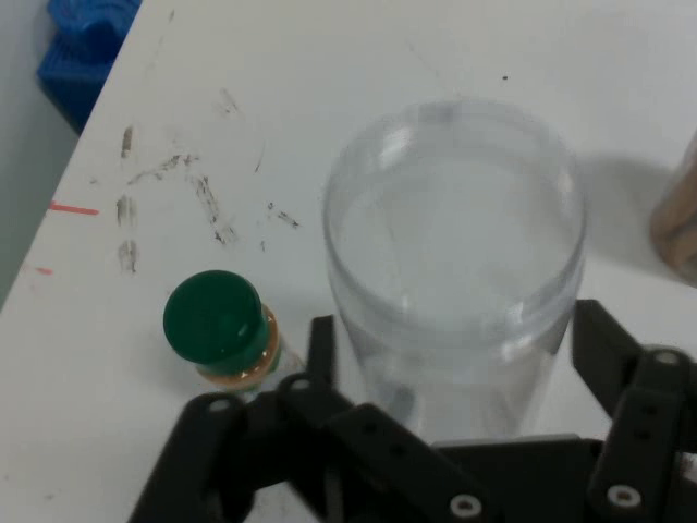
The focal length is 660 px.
3D dist point (653, 148) to point (440, 72):
13 centimeters
3D dist point (53, 47) to point (214, 203):
30 centimeters
3D dist point (588, 38) to point (596, 119):
6 centimeters
depth to point (214, 203):
39 centimeters
point (653, 148) camera depth:
36 centimeters
point (588, 38) observed depth:
40 centimeters
